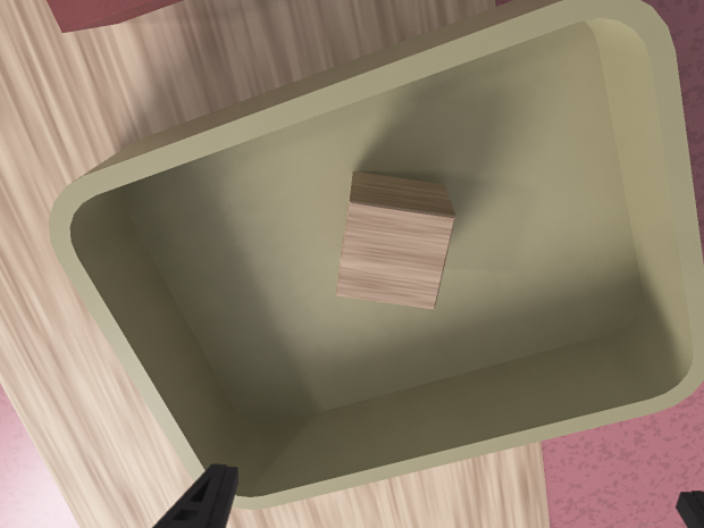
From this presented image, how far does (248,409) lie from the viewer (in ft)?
0.995

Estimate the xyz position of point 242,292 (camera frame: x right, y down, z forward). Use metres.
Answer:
(-0.050, 0.013, 0.276)

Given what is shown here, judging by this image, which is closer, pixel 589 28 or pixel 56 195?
pixel 589 28

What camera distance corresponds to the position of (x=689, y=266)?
0.211 m

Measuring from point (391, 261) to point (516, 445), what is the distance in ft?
0.308

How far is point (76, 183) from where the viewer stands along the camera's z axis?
206 millimetres

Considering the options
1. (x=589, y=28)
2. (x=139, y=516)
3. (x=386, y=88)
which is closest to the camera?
(x=386, y=88)

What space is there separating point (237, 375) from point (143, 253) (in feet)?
0.245

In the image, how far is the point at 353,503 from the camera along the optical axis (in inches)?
13.07

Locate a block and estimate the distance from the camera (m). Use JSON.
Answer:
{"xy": [395, 240], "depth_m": 0.221}

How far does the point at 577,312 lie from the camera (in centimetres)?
27.4

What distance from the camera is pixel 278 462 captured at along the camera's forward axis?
27.9cm

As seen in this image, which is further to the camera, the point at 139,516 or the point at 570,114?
the point at 139,516

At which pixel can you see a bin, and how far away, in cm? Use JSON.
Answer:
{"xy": [524, 274], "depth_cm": 26.7}

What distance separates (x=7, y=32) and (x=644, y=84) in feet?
0.760

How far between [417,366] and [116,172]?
6.30 inches

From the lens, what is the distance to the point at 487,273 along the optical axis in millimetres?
267

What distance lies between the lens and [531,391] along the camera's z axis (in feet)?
0.860

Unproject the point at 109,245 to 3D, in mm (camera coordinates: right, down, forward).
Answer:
(-95, -7, 240)
